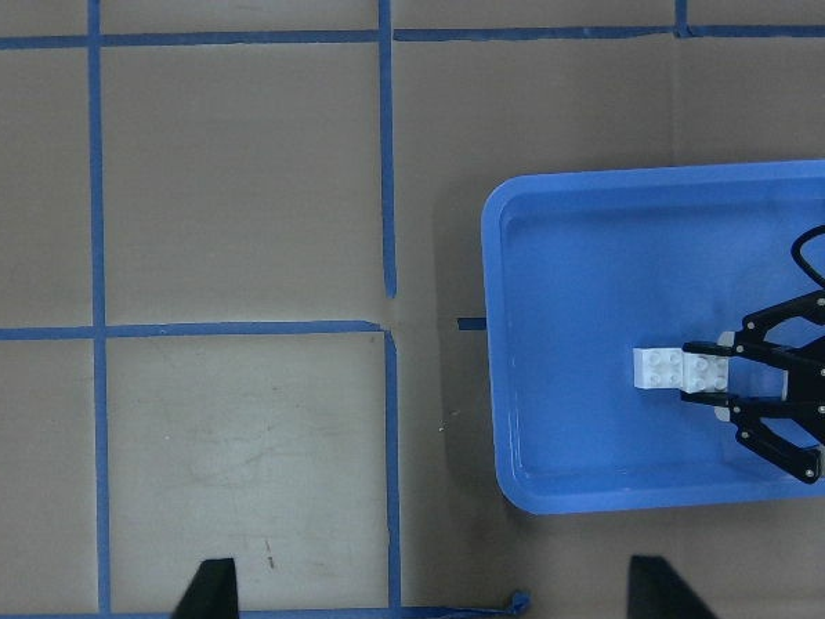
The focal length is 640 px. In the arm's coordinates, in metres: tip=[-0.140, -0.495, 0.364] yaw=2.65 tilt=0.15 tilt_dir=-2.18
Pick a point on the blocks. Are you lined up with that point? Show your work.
Blocks: at (670, 369)
Going straight down, the gripper lands at: (397, 419)
Error right in the image: about 0.219 m
Error up in the image: about 0.038 m
Image right, in the arm's axes = (cos(yaw), sin(yaw)) = (cos(2.65), sin(2.65)) = (-0.882, 0.472)
Image up, in the arm's axes = (-sin(yaw), cos(yaw)) = (-0.472, -0.882)
Move = error right * image right + error up * image up = 0.219 * (-0.882, 0.472) + 0.038 * (-0.472, -0.882) = (-0.211, 0.070) m
Goal = tip + move = (-0.140, -0.495) + (-0.211, 0.070) = (-0.351, -0.425) m
Distance to move = sqrt((-0.211)^2 + 0.070^2) = 0.222 m
Lined up (within 0.02 m)? 0.222 >= 0.02, so no
